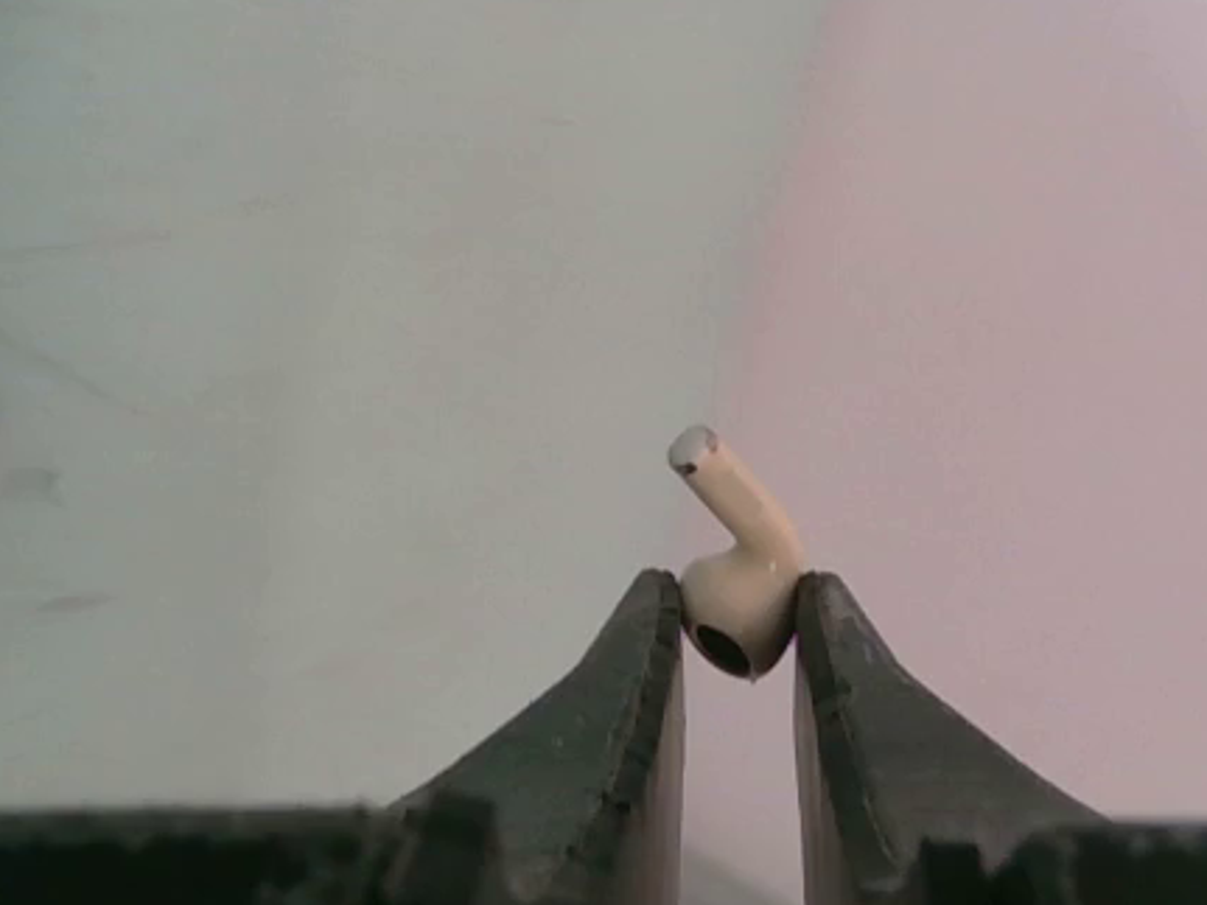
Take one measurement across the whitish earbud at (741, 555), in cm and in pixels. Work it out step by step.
True span ≈ 2.6 cm
Endpoints: (732, 451), (752, 675)
Apparent span = √((752 - 732)² + (675 - 451)²) = 225 px
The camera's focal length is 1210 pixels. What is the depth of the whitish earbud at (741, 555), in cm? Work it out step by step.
Depth = focal length × true span / apparent span = 1210 × 2.6 / 225 = 14.0 cm
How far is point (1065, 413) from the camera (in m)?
0.676
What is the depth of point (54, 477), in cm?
33.8
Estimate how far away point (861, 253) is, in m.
0.708
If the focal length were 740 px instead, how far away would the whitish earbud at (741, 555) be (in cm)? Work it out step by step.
Depth = focal length × true span / apparent span = 740 × 2.6 / 225 = 8.6 cm
